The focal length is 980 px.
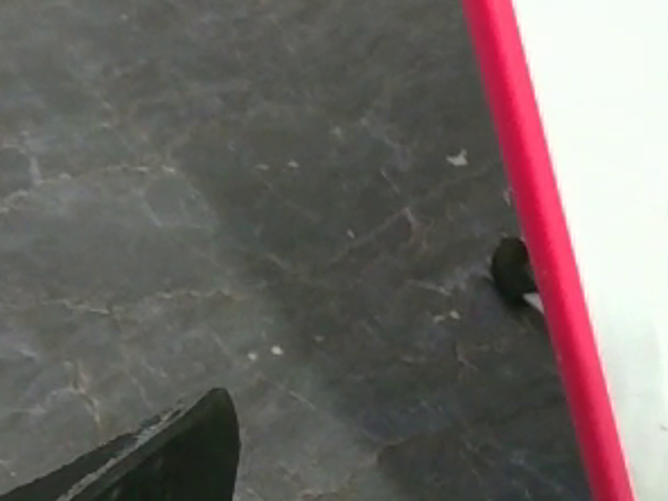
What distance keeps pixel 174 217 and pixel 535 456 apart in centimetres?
12.9

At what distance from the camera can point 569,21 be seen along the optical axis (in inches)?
5.90

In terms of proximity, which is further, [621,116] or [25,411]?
[25,411]

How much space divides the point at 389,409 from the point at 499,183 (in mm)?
117

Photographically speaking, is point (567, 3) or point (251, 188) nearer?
point (567, 3)

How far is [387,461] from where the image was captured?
0.885 feet

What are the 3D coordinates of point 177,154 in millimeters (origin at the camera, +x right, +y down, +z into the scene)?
(-47, -30, 326)

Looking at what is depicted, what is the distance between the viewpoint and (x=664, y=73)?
17.2 cm

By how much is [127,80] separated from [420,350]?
0.439 feet

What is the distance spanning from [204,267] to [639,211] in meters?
0.16

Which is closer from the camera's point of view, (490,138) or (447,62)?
(490,138)

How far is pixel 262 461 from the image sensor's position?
0.26 metres

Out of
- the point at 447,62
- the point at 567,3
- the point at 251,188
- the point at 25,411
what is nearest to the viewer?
the point at 567,3

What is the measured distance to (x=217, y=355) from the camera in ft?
0.92

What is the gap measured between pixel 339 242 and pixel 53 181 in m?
0.09

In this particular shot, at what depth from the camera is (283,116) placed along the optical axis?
1.155 feet

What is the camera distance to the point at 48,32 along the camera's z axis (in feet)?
1.14

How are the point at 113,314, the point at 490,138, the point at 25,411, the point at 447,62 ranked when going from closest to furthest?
the point at 25,411 → the point at 113,314 → the point at 490,138 → the point at 447,62

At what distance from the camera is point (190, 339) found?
280 millimetres

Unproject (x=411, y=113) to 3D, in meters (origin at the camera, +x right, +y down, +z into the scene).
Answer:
(0.030, -0.052, 0.375)

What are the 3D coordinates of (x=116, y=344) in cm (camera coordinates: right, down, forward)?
(-5.6, 2.5, 27.3)

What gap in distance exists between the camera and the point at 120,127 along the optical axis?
0.33 m

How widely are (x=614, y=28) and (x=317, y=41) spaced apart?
0.24 metres
